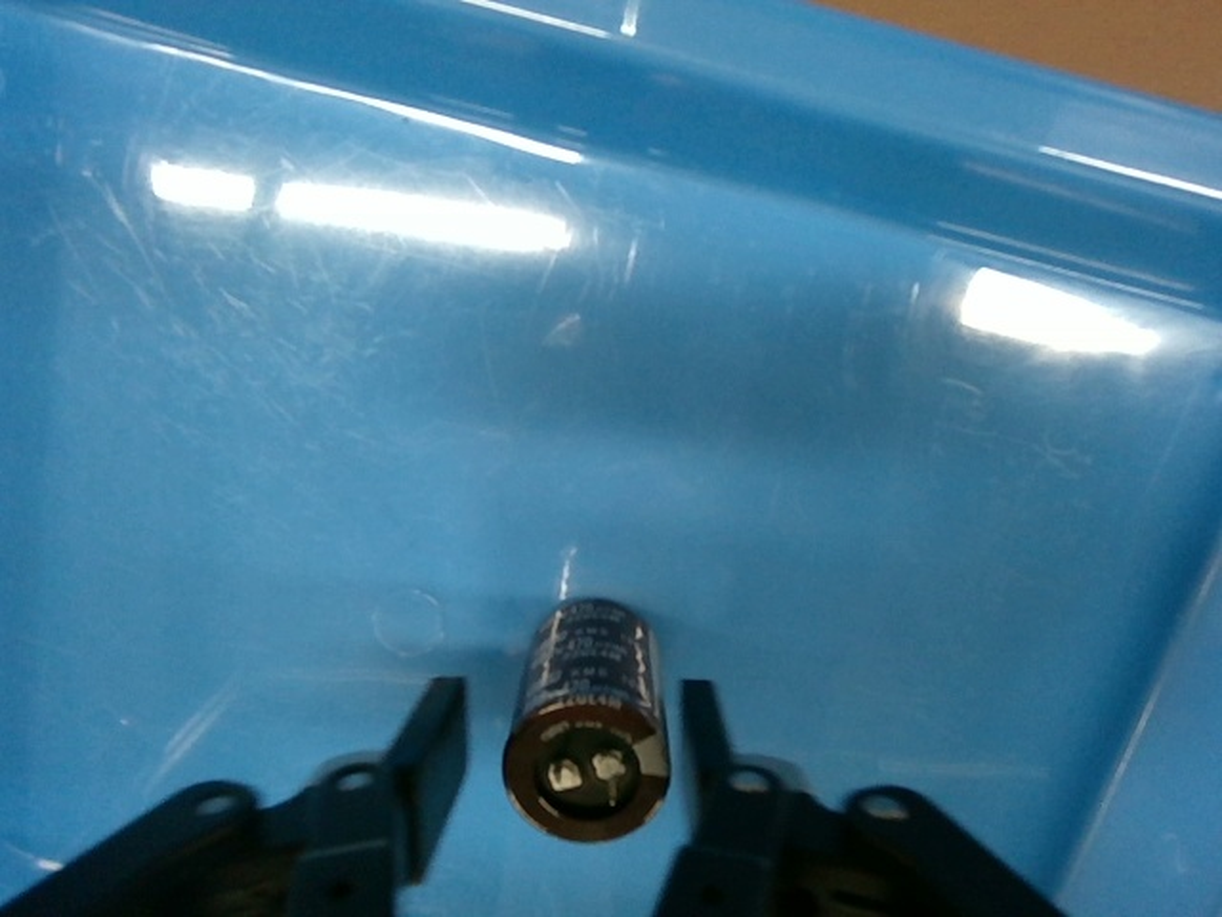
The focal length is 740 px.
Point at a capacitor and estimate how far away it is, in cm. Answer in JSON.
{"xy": [587, 759], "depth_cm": 13.1}
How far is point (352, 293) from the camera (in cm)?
15.1
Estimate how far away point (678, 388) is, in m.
0.155
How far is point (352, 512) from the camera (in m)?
0.162
